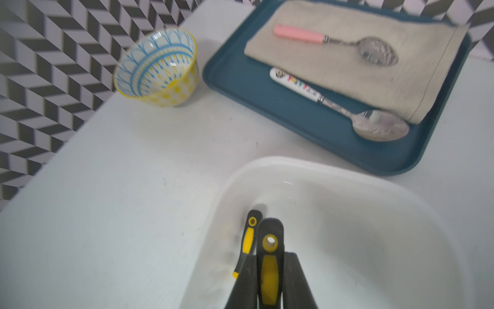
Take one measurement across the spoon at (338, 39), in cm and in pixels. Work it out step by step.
True size ≈ 14.4 cm
Edge pixels: (292, 26), (397, 57)
Size in pixels = √((397 - 292)² + (57 - 26)²) = 109 px
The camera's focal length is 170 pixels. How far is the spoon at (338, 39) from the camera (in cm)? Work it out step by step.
Depth = focal length × true size / size in pixels = 170 × 14.4 / 109 = 22.5 cm
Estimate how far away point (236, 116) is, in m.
0.247
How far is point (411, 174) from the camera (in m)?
0.180
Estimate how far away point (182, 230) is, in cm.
20.3
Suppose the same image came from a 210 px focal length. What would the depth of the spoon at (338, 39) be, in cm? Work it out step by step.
Depth = focal length × true size / size in pixels = 210 × 14.4 / 109 = 27.7 cm
